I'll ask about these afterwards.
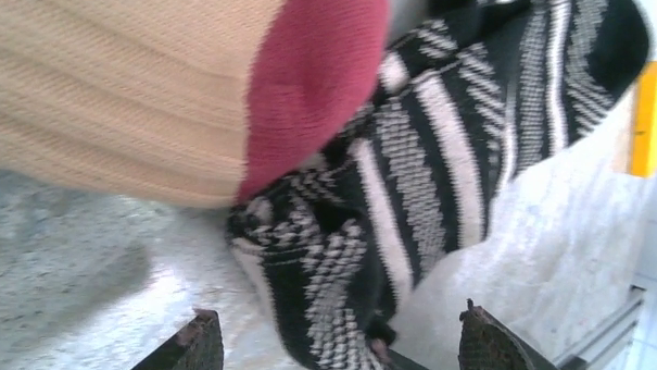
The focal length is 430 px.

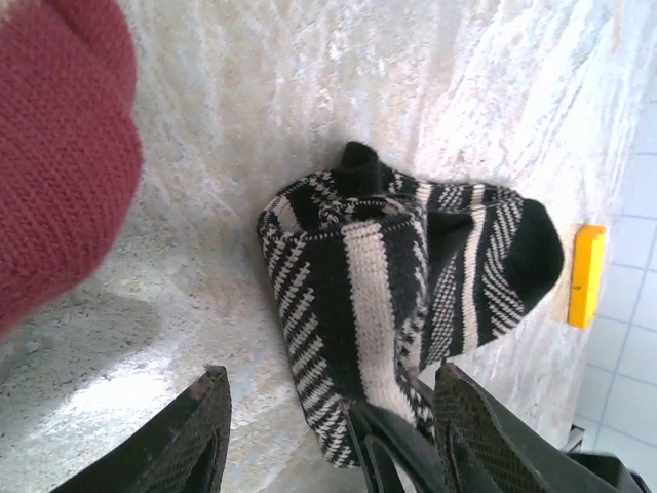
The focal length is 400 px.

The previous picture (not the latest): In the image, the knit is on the right.
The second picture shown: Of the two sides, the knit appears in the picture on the left.
